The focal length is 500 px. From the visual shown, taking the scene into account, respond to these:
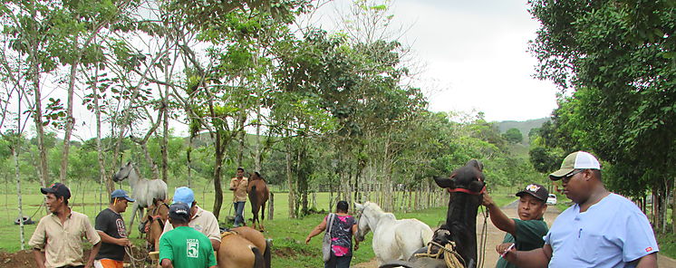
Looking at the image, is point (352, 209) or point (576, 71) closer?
point (576, 71)

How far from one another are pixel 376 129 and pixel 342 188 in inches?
156

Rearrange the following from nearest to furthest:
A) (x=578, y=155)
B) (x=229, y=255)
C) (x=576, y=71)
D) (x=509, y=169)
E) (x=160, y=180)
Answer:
(x=578, y=155) → (x=229, y=255) → (x=160, y=180) → (x=576, y=71) → (x=509, y=169)

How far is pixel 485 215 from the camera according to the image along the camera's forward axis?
3596 mm

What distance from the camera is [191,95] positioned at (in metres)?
10.9

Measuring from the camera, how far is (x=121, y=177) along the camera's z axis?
1160cm

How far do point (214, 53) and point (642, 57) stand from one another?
946cm

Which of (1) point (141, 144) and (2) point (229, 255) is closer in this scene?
(2) point (229, 255)

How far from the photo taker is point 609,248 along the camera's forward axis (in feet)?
7.90

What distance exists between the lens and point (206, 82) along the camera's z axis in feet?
41.9

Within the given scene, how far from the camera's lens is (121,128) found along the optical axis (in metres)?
10.6

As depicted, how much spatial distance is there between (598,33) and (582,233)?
31.8 feet

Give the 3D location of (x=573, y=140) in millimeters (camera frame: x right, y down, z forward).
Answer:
(11782, 341, 24938)

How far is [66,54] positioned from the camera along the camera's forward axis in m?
8.30

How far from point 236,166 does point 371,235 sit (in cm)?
875

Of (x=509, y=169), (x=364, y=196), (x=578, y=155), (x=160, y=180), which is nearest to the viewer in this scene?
(x=578, y=155)

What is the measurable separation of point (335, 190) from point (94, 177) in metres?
12.8

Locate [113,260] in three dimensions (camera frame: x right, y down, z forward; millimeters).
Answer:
(-2466, 1390, 5473)

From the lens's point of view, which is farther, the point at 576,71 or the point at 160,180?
the point at 576,71

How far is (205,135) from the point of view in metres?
19.5

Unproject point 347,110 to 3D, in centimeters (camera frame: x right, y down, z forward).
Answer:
(28, -69, 1491)

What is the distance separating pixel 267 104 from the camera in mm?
13758

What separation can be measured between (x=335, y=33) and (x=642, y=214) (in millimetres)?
14226
